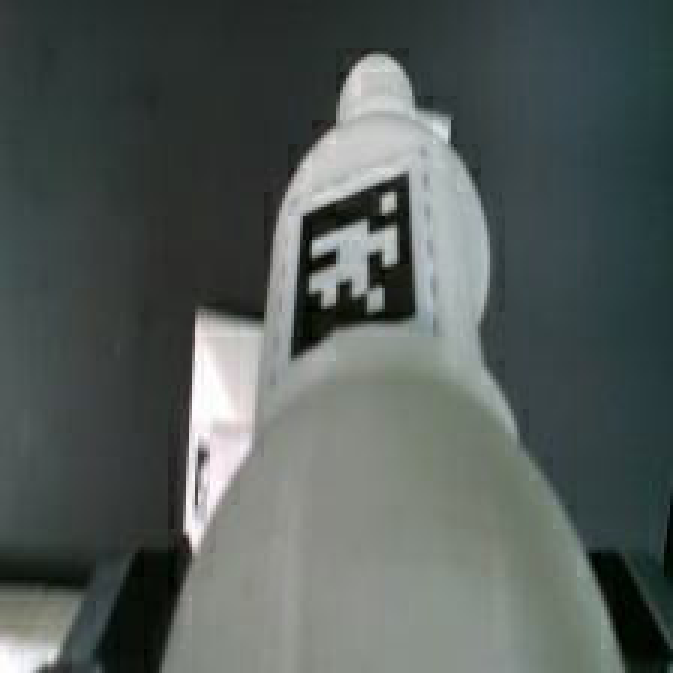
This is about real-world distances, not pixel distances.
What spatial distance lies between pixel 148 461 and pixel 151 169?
0.258ft

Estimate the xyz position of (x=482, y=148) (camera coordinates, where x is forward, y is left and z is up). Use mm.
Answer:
(243, -72, 53)

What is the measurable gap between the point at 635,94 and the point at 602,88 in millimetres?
19

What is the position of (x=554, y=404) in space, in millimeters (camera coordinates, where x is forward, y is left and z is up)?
(260, -116, -22)

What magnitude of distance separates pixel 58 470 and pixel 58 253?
5.8 centimetres

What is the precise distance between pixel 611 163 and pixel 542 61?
0.164 ft

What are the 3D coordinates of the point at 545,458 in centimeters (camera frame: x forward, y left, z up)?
(26.2, -11.2, -3.9)

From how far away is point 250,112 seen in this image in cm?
22.6

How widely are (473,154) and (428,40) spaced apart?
4.0 centimetres

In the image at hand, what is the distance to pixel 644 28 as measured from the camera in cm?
25.1

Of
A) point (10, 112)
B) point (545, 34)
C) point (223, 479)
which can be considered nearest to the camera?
point (223, 479)

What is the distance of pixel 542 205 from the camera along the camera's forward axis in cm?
25.0

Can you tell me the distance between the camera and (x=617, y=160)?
254 millimetres

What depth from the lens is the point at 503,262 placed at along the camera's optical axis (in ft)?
0.819

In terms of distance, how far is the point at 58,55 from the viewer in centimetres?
21.3

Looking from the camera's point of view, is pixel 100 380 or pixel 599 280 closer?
pixel 100 380

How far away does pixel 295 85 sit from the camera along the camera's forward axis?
22.9 centimetres

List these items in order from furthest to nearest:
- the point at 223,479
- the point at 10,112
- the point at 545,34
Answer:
the point at 545,34 → the point at 10,112 → the point at 223,479

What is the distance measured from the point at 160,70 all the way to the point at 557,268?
0.207m

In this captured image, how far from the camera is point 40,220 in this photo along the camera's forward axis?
21.6 cm

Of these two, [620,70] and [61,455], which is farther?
[620,70]

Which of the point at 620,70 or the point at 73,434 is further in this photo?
the point at 620,70

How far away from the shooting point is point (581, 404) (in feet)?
0.860
